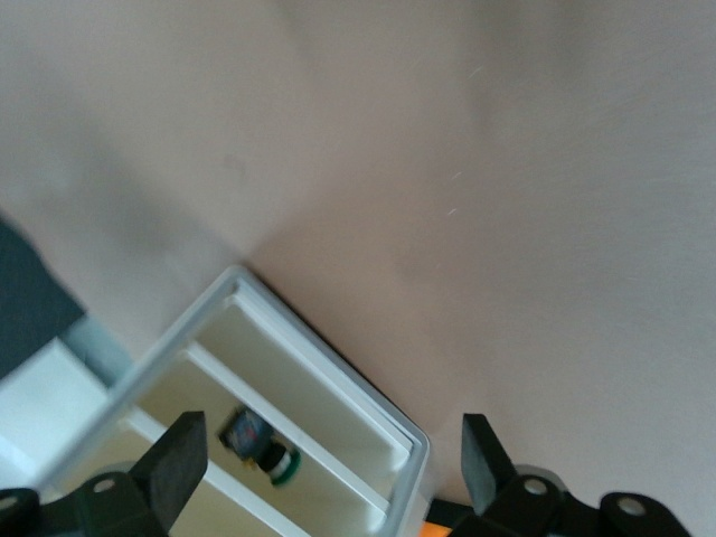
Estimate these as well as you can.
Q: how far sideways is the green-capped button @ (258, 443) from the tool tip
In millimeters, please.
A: left: 86 millimeters
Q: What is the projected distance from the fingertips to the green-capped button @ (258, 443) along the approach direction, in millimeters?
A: 228 millimeters
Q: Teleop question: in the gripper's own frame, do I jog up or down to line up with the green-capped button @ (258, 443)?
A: down
